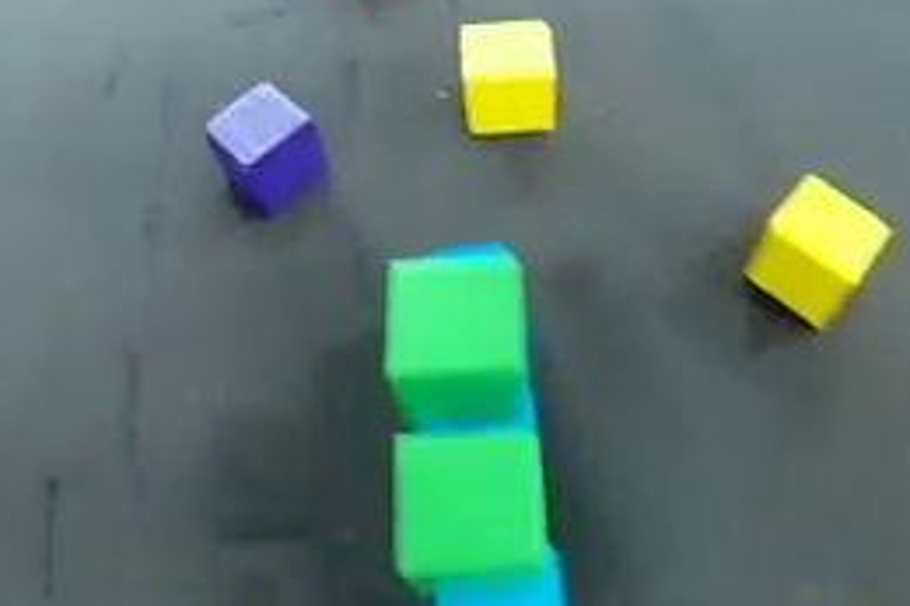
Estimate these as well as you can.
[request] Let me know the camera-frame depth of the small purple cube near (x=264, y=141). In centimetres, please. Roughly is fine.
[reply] I'd estimate 23 cm.
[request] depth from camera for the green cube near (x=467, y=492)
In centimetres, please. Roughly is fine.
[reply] 15 cm.
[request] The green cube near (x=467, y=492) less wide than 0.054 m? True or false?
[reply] True
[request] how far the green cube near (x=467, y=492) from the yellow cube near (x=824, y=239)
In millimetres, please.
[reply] That's roughly 134 mm.
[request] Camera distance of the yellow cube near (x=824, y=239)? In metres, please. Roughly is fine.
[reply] Its depth is about 0.21 m.
